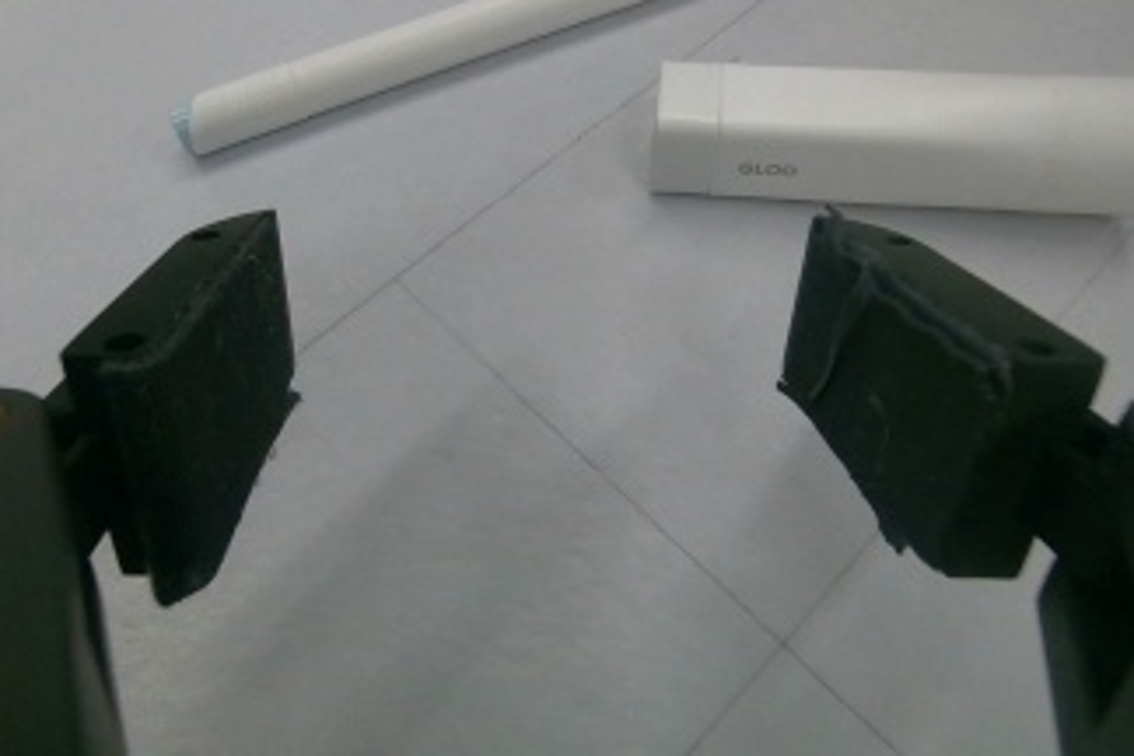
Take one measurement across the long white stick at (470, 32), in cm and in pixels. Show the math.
Actual size ~ 1.3 cm
Endpoints: (461, 5), (479, 57)
Size in pixels = sqrt((479 - 461)**2 + (57 - 5)**2) = 55 px
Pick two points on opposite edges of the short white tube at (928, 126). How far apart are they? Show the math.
Actual size ~ 2.4 cm
Endpoints: (926, 206), (931, 73)
Size in pixels = sqrt((931 - 926)**2 + (206 - 73)**2) = 133 px
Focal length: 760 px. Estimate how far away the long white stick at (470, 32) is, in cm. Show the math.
Depth = focal length * actual size / size in pixels = 760 * 1.3 / 55 = 18.0 cm
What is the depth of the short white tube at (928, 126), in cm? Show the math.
Depth = focal length * actual size / size in pixels = 760 * 2.4 / 133 = 13.7 cm
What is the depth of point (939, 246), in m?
0.144
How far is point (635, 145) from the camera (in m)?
0.163
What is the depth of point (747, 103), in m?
0.140
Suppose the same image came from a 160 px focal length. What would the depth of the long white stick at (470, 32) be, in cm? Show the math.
Depth = focal length * actual size / size in pixels = 160 * 1.3 / 55 = 3.8 cm
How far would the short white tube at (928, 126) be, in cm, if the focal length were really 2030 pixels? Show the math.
Depth = focal length * actual size / size in pixels = 2030 * 2.4 / 133 = 36.6 cm
